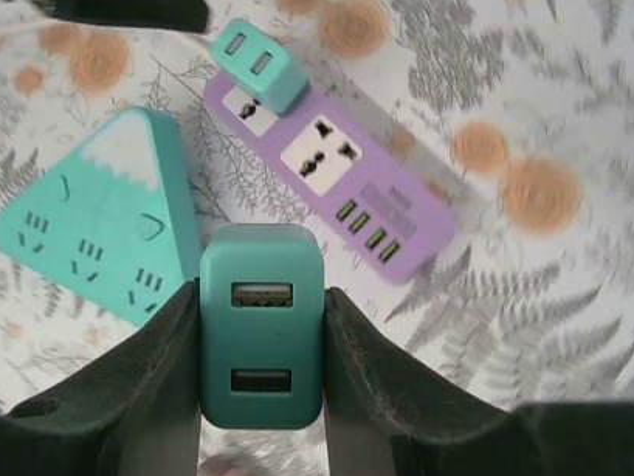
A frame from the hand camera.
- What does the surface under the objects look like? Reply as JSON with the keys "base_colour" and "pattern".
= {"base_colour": "off-white", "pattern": "grey leaves and orange flowers"}
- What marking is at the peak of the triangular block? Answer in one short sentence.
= It has a pale, jagged-edged patch like a snowcap.
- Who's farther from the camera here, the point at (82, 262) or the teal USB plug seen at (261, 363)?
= point at (82, 262)
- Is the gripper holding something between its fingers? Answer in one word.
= Yes
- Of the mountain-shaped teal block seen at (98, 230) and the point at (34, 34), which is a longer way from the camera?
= point at (34, 34)
